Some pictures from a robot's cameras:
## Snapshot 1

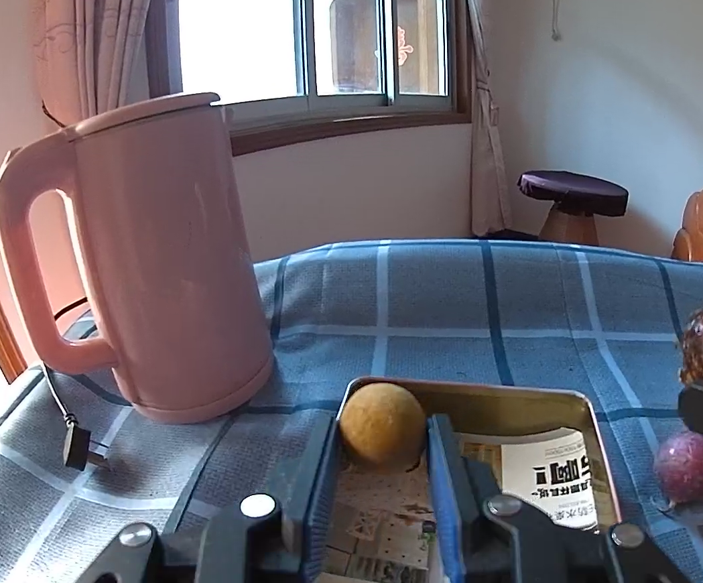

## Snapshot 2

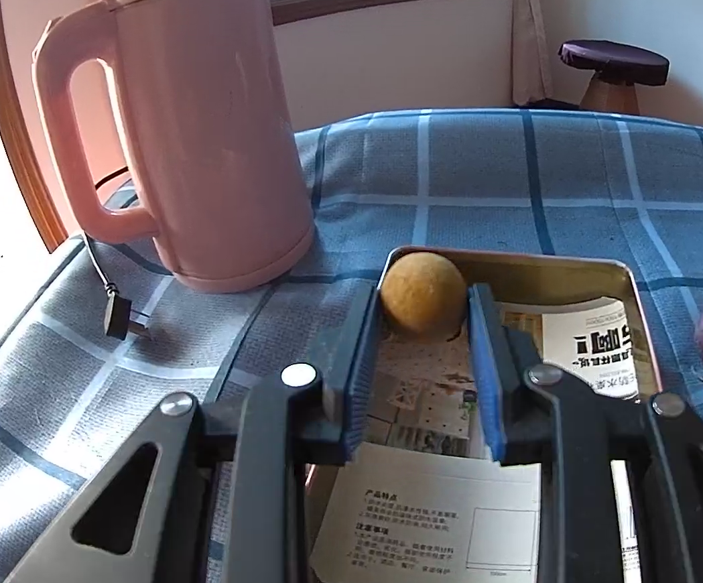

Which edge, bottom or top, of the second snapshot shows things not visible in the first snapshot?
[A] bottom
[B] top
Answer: A
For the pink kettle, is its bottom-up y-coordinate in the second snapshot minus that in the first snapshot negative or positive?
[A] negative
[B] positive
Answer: B
